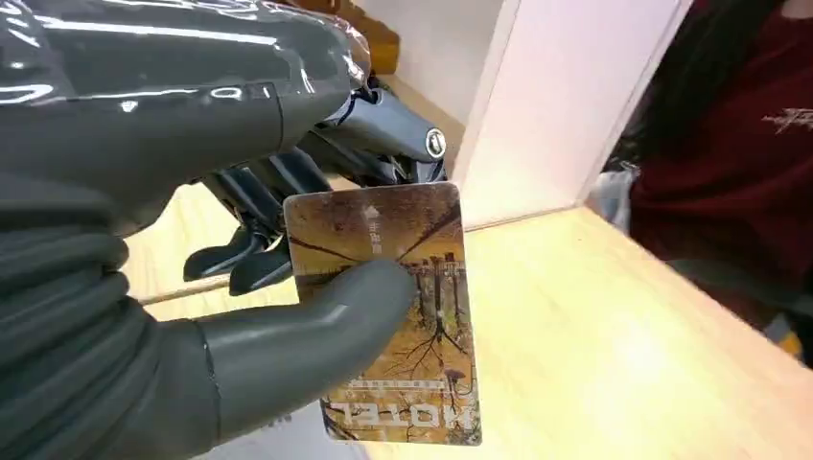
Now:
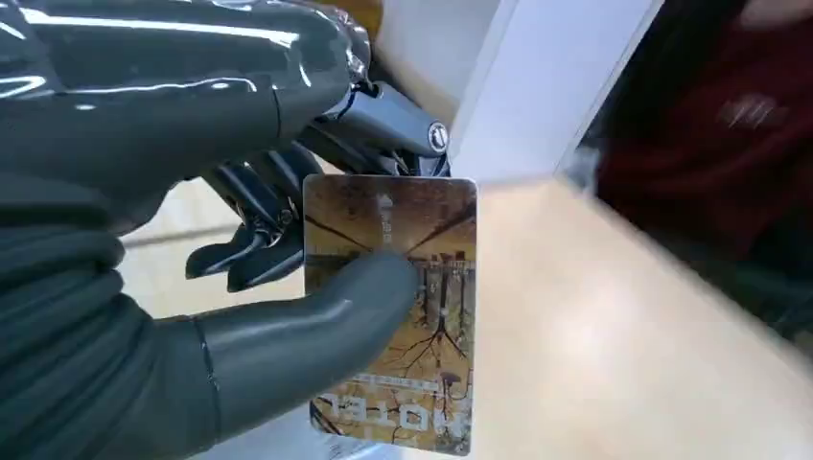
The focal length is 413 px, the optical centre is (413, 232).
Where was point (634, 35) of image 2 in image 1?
[643, 57]
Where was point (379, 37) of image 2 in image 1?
[397, 69]
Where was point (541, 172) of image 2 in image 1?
[553, 203]
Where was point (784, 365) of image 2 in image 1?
out of view
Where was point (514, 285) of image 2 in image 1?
[514, 334]
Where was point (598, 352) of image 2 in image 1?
[607, 411]
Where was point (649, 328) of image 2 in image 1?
[670, 379]
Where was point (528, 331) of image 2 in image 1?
[526, 388]
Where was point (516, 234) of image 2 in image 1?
[521, 274]
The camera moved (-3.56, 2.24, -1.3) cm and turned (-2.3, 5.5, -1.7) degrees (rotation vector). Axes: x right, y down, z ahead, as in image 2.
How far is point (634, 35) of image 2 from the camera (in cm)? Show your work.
Same point in image 1: (643, 57)
Lens distortion: small
Without the rotation = (643, 57) rotated by (2.3, -5.5, 1.7) degrees = (602, 52)
Shift in x = 602 − 634 = -32 px
Pixels from centre = 602 − 413 = 189 px
Depth = (focal length × move right − pixels from centre × move ahead) / shift = (413 × (-3.56) − 189 × (-1.3)) / (-32) = (-1470.28 − (-245.7)) / (-32) = -1224.58 / (-32) = 38.3 cm
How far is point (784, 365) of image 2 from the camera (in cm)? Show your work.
Same point in image 1: out of view, so can't triangulate
Depth by eye ≈ 35.0 cm
